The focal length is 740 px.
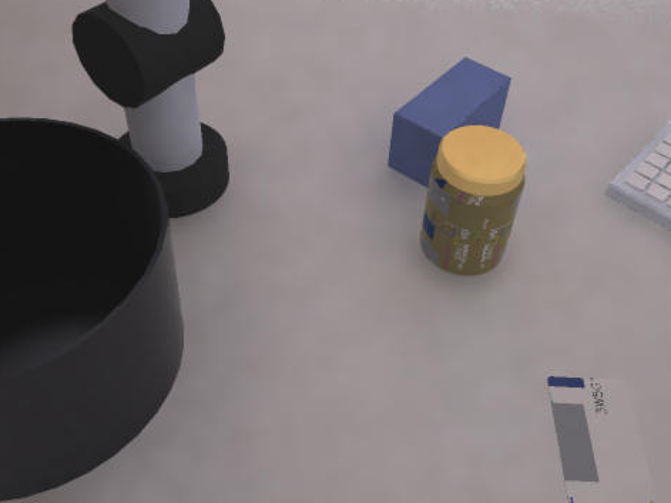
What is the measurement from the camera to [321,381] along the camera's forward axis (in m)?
0.487

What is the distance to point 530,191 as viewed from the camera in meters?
0.614

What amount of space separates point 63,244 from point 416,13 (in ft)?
1.508

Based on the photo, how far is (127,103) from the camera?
50.1 centimetres

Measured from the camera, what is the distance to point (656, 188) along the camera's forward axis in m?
0.597

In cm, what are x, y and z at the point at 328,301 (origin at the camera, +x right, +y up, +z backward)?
(-0.5, -3.5, -53.1)

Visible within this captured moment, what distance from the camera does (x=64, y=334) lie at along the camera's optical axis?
501 mm

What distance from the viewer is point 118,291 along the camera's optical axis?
526 millimetres

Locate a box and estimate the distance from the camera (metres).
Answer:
(443, 113), 0.586 metres

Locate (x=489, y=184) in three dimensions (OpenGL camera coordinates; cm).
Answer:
(10.1, 4.4, -47.6)

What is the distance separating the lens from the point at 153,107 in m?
0.517

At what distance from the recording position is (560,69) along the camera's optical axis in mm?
739

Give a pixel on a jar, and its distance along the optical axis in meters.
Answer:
[472,200], 0.488 meters
